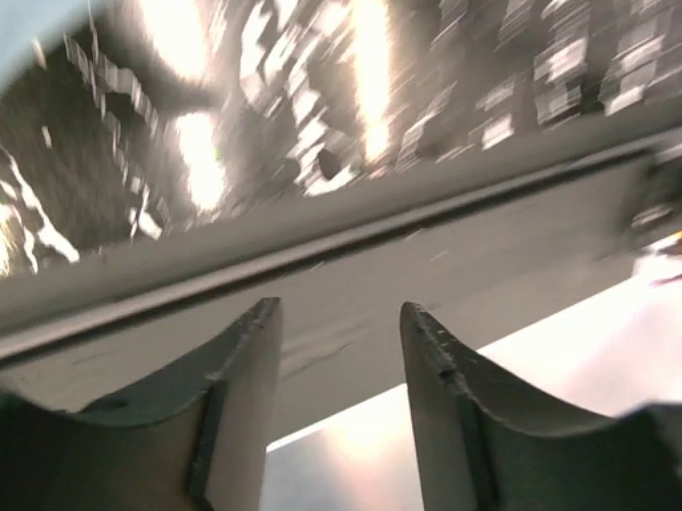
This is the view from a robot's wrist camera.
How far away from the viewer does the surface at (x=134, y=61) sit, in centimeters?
18.9 cm
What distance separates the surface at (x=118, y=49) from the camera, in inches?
7.3 in
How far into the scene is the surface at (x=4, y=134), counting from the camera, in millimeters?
182 mm
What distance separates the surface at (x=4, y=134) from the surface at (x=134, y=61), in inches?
2.0 in
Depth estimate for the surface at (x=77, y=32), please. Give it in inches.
6.9 in
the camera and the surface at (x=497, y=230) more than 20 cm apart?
yes
